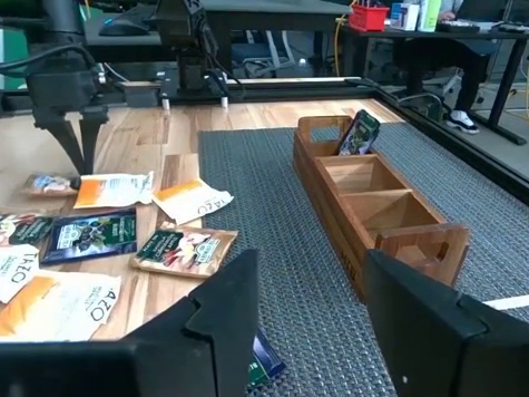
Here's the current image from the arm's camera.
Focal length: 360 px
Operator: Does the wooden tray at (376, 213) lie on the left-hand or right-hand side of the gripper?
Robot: Right
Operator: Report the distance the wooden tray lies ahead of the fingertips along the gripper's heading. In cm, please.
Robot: 21.3 cm
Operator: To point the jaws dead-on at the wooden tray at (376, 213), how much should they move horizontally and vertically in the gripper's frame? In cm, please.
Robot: Right by 7.7 cm, down by 7.2 cm
